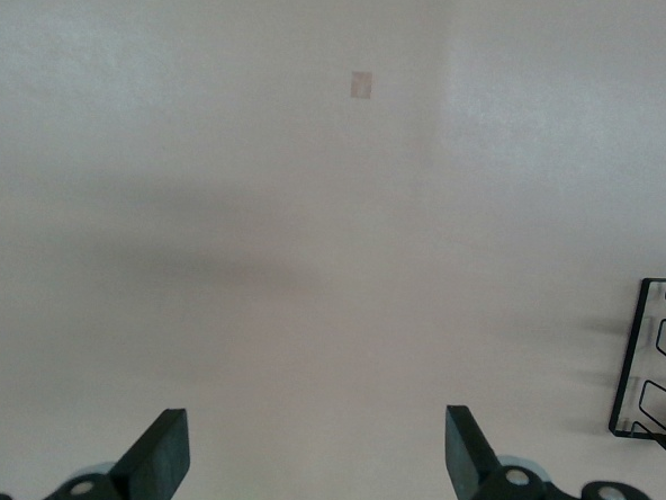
### Tell me how much more distant the holder located at column 632, row 359 is than point column 187, row 451.
by 41.0 cm

### Tell me how much more distant point column 30, row 382 is than point column 377, row 172.
by 9.4 cm

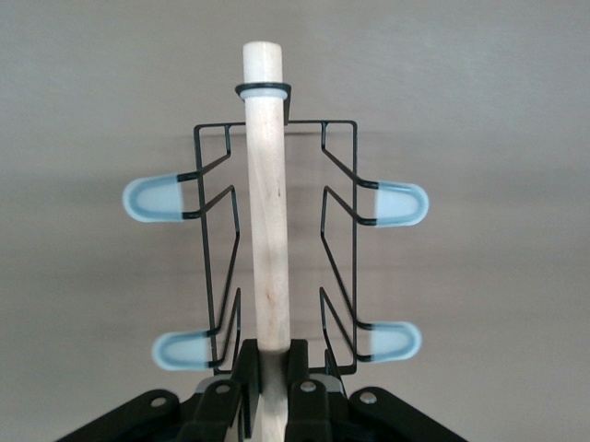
### Tell me how much more distant point column 533, row 63 is than point column 264, row 234.
by 21.1 cm

### Tell me how much more distant point column 40, row 218 is than the rod located at column 265, row 203.
by 24.0 cm

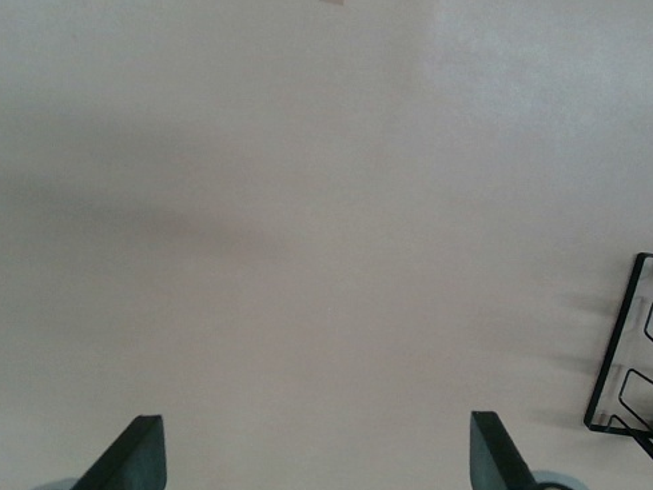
### Tell me how much more distant point column 449, row 442 is than point column 71, row 47.
by 12.9 cm

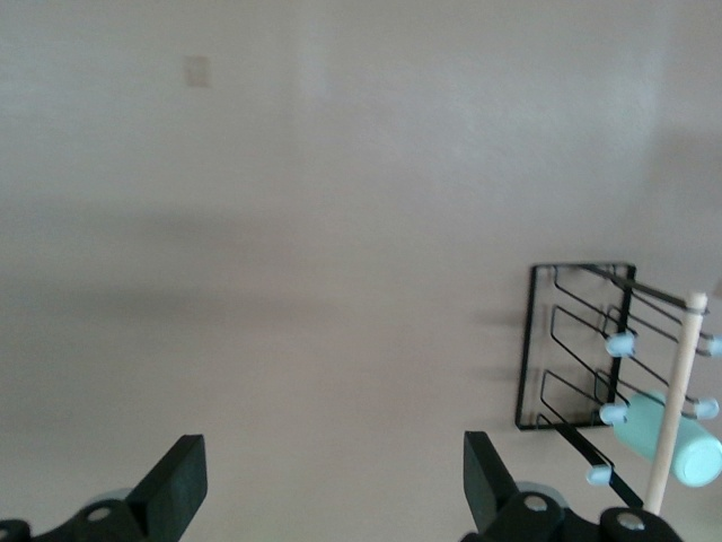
### Tell me how much more distant point column 700, row 376 is than the sage green cup located at column 680, row 446.
by 18.3 cm

